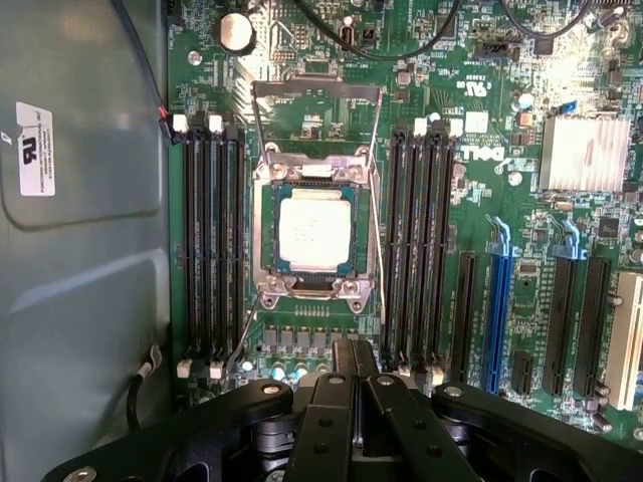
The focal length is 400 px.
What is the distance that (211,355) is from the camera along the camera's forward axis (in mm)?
249

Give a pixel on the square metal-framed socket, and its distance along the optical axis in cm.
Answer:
(269, 291), 24.7 cm

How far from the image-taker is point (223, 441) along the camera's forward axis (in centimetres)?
9.1

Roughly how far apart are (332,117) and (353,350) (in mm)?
148

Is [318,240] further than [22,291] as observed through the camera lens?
Yes

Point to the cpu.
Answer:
(313, 229)

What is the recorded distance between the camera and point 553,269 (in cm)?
24.7

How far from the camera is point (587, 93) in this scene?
232mm

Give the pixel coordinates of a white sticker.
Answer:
(35, 150)

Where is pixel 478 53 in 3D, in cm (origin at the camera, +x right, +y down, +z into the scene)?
(9.2, -11.2, 22.9)

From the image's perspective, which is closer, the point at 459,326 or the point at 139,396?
the point at 139,396

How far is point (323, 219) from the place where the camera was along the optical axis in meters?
0.237

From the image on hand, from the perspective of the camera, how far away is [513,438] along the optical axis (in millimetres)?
88

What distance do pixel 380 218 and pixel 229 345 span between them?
126 mm

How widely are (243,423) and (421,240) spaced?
0.174 meters

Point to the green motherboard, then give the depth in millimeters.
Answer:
[302,41], 231 millimeters

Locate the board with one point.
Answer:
[481,153]

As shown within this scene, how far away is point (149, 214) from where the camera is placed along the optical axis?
0.735 feet

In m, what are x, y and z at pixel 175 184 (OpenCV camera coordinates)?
(-0.089, -0.038, 0.242)

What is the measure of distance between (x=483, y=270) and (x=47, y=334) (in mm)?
228

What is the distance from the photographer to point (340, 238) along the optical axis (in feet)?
0.783

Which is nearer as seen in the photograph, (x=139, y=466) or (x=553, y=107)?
(x=139, y=466)
